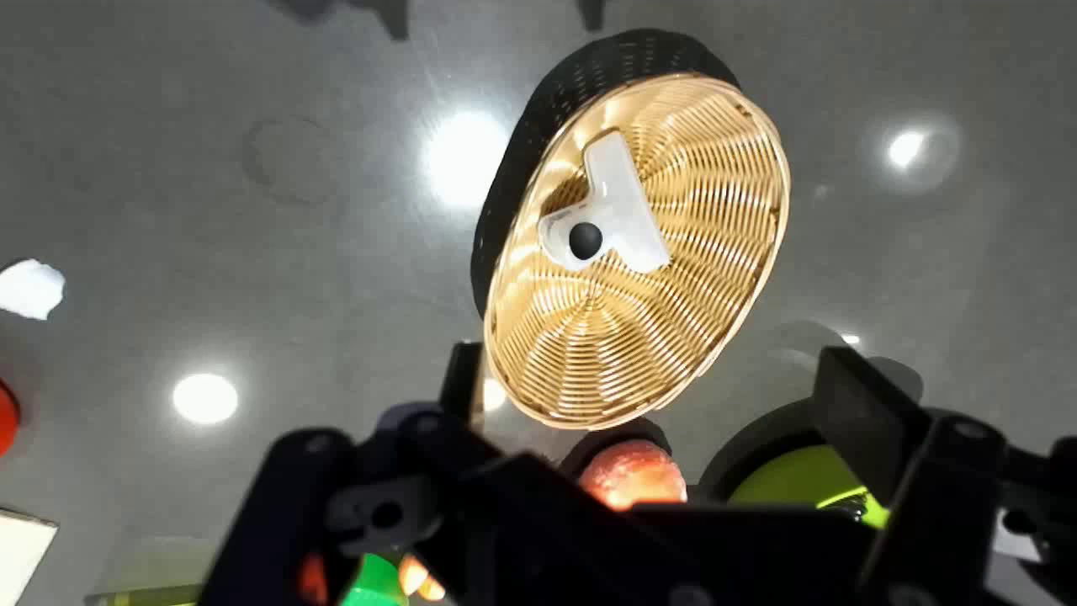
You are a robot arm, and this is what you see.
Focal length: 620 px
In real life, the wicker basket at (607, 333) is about 0.231 m long.
